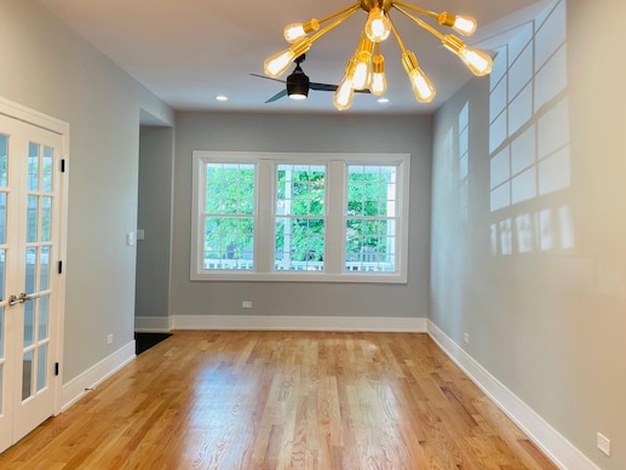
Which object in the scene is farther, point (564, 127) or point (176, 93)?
point (176, 93)

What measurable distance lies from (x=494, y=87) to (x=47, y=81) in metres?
3.48

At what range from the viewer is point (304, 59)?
4067mm

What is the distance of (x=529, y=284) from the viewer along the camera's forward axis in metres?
3.33

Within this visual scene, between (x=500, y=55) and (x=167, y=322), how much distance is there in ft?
16.2

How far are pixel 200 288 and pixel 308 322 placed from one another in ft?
4.98

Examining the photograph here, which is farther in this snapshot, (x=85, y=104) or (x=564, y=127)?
(x=85, y=104)

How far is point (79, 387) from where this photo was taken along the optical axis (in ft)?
12.6

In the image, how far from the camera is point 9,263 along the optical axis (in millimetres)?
2906

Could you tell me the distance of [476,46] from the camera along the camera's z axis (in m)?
3.75

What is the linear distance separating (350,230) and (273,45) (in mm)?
3188

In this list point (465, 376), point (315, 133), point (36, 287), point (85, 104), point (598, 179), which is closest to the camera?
point (598, 179)

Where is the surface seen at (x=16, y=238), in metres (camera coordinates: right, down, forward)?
(-1.85, 0.02, 2.97)

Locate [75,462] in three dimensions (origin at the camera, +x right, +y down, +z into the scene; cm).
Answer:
(-139, 133, 281)

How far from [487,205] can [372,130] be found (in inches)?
100

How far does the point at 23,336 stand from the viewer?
307 cm

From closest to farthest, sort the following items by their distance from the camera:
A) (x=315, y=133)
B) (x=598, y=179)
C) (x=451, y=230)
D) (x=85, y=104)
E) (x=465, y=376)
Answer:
(x=598, y=179) < (x=85, y=104) < (x=465, y=376) < (x=451, y=230) < (x=315, y=133)

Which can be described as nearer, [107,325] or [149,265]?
[107,325]

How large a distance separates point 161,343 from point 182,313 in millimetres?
831

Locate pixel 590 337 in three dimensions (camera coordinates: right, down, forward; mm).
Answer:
(1504, 553, 2592)

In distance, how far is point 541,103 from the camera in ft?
10.3

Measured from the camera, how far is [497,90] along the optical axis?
3.96 m

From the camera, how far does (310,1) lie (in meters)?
3.05
